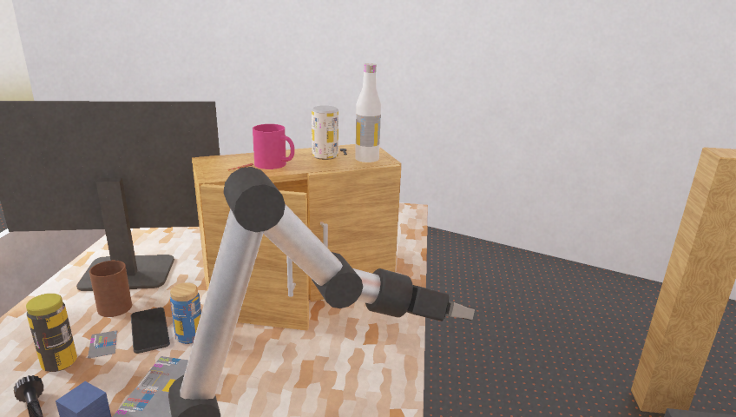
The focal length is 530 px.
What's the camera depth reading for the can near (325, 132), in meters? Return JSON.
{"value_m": 1.28}

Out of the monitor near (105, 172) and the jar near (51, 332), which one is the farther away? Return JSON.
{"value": "monitor"}

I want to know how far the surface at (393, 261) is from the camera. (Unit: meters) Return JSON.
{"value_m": 1.40}

